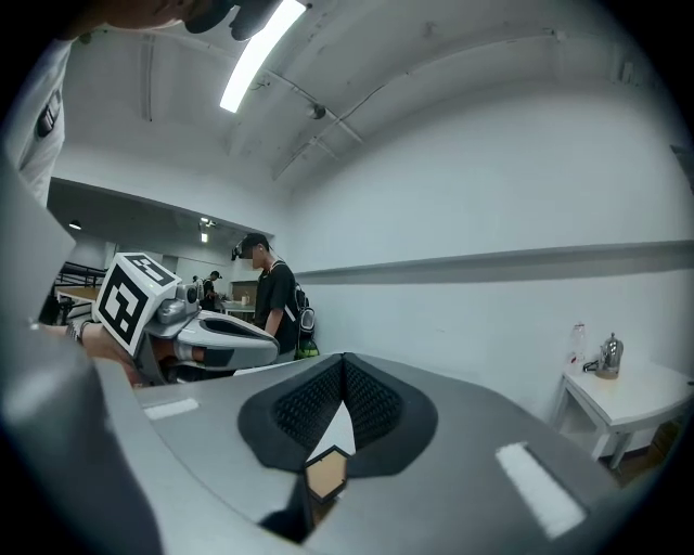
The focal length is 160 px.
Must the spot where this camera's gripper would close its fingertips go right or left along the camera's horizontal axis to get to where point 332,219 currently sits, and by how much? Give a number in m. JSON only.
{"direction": "left", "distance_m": 0.153}

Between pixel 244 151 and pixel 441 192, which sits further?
pixel 244 151

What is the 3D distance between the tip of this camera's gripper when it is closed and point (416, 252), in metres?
1.107

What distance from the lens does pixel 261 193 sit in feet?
7.560

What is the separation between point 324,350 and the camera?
5.728 ft

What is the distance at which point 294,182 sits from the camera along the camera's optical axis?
2518mm

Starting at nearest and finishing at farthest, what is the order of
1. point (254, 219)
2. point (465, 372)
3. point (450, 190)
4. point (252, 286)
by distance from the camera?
point (465, 372), point (450, 190), point (254, 219), point (252, 286)

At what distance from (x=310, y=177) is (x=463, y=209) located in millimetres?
2311

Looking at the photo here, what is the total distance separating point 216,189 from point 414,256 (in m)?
2.638

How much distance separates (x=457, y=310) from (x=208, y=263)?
7.084 m

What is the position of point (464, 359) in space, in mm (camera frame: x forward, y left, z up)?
(859, -765, -546)

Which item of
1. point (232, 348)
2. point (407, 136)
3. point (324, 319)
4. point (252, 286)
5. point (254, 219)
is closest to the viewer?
point (232, 348)

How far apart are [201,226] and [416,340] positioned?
541.7 centimetres

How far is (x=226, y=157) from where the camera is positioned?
1.794 metres

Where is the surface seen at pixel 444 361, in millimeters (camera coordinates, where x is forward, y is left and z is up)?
(944, -663, -587)

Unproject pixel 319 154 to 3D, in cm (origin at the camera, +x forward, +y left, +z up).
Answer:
(194.8, 37.6, 167.1)

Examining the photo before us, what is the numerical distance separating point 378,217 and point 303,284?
4.638 feet

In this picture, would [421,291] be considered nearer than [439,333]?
No

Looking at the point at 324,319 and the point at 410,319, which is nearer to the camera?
the point at 410,319

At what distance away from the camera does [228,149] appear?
1740 mm

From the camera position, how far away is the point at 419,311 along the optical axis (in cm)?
114.0

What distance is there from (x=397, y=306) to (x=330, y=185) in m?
1.663

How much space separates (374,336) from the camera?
135.3 centimetres

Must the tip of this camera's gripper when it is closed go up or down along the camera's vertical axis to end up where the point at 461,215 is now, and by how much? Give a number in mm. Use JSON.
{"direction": "up", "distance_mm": 438}

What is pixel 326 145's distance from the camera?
174.5cm

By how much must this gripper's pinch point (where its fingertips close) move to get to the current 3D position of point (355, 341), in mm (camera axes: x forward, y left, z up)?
(1379, -88, -580)

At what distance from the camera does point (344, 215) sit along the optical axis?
5.436 feet
